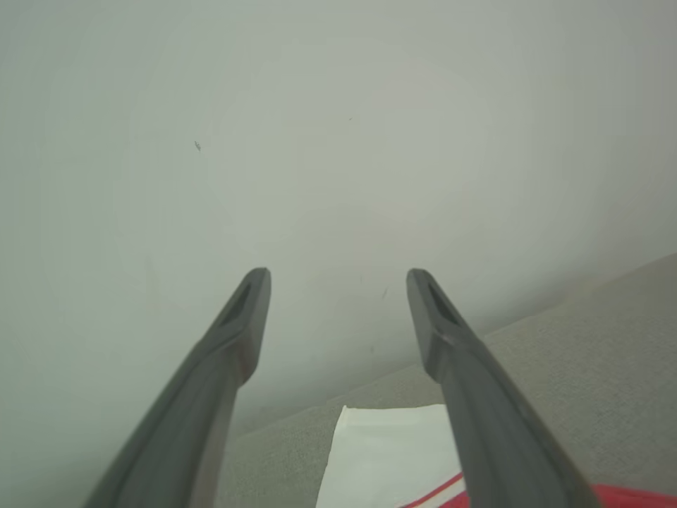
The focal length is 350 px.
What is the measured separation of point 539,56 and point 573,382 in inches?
15.64

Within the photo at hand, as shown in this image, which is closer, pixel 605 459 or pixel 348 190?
pixel 605 459

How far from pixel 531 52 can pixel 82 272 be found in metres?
0.583

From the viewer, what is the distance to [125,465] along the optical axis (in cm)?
5.3

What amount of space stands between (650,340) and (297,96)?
465 mm

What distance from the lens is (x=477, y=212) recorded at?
489mm

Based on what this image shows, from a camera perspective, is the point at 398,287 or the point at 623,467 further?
the point at 398,287

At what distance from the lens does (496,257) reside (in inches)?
21.01

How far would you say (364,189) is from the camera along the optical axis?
41.4 cm

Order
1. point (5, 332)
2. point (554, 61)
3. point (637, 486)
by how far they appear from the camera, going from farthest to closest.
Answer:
1. point (554, 61)
2. point (5, 332)
3. point (637, 486)

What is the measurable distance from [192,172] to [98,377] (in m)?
0.260

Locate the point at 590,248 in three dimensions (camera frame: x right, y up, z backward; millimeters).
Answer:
(451, 11, -612)

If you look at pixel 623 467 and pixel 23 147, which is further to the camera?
pixel 23 147

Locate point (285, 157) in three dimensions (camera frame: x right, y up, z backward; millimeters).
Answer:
(-58, 104, -367)

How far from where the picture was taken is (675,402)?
289 millimetres

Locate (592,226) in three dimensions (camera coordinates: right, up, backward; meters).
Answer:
(0.439, 0.048, -0.594)

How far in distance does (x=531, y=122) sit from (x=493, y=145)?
0.068 m

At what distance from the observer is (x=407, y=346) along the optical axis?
0.528m

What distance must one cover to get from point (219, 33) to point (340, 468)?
0.396 m

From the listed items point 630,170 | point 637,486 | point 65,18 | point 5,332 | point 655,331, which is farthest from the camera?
point 630,170

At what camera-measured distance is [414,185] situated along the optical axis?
437 millimetres

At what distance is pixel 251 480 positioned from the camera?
0.269 m

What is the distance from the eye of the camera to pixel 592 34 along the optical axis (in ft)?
1.519
